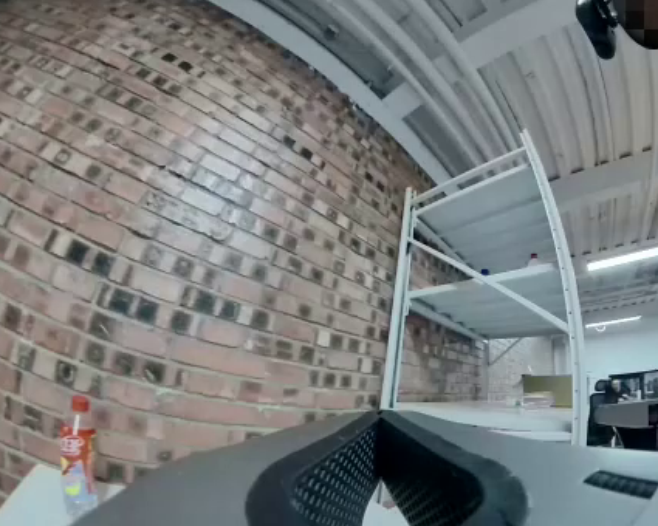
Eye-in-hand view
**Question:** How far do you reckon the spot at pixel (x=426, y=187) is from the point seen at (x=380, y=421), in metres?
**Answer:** Approximately 1.490 m.

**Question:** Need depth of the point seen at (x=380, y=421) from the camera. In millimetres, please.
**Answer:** Approximately 91 mm.

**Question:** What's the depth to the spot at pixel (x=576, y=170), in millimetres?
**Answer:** Approximately 1384 mm.

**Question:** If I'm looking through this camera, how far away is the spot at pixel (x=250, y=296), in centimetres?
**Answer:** Approximately 62.6 cm.

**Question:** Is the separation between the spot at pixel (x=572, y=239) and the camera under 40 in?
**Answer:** Nope.

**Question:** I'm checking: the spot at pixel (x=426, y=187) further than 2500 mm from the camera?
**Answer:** Nope.

